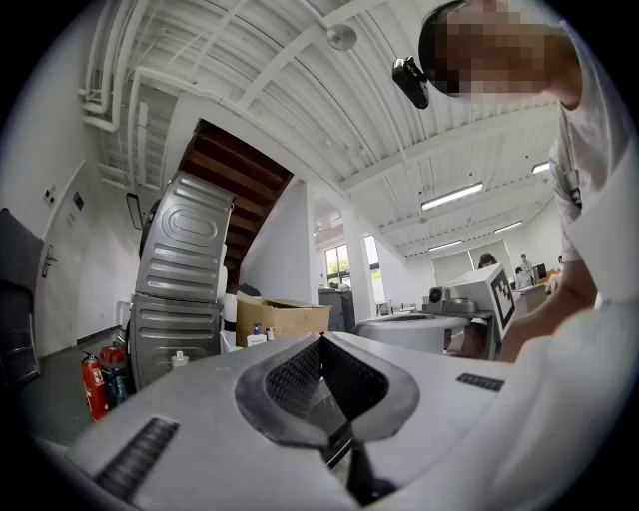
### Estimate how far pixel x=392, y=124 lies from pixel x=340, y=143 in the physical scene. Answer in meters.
0.67

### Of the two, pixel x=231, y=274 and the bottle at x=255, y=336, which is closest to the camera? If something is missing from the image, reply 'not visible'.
bottle at x=255, y=336

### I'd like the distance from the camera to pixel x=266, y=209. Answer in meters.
2.10

